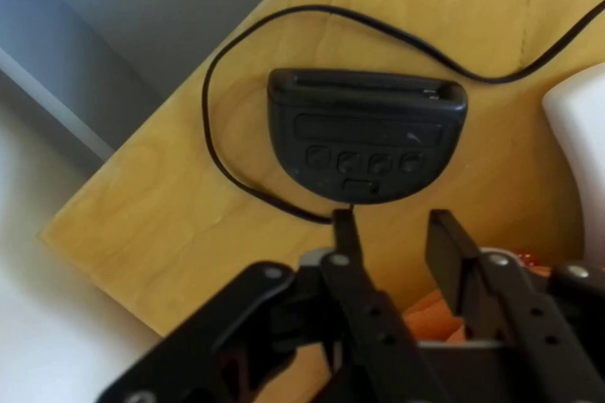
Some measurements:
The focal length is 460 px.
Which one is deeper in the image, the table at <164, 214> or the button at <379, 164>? the table
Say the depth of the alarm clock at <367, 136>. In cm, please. 21.9 cm
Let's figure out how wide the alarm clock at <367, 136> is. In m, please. 0.092 m
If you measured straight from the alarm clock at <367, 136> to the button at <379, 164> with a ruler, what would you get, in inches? 0.6 in
